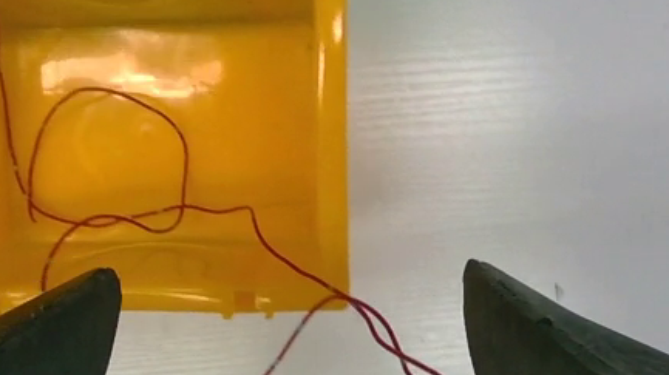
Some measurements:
[request] What lateral correction lines the TCP up with the yellow bin at [223, 34]? Reply in plain English.
[reply] 3.2 cm to the left or so.
[request] What distance is the yellow bin at [223, 34] from the camera at? Reply in plain English.
[reply] About 26.8 cm from the camera.
